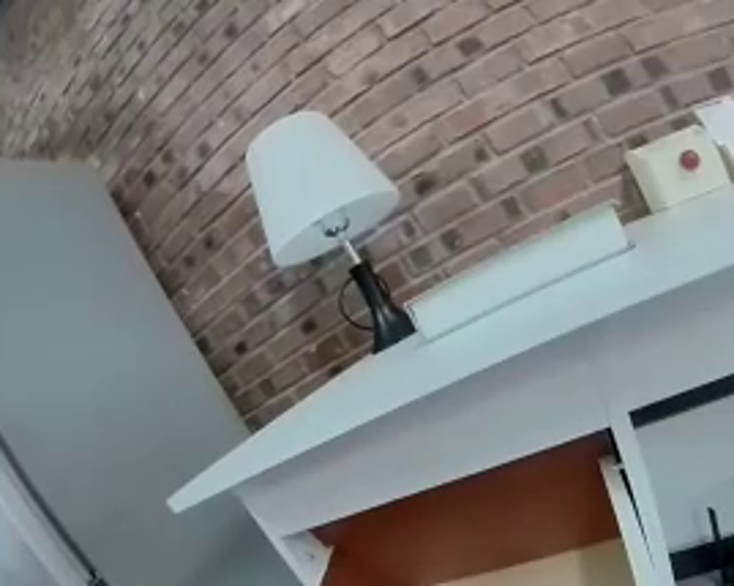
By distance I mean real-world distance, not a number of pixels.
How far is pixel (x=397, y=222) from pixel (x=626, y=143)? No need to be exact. ~41 centimetres
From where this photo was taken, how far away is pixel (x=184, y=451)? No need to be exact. Estimated at 69 centimetres.
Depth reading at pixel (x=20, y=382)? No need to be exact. About 52 centimetres from the camera.
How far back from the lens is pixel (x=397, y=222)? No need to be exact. About 78 centimetres.
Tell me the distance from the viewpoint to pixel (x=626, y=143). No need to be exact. 64 centimetres from the camera.
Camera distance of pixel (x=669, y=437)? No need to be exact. Approximately 55 centimetres.
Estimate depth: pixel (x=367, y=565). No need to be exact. Around 33 centimetres.
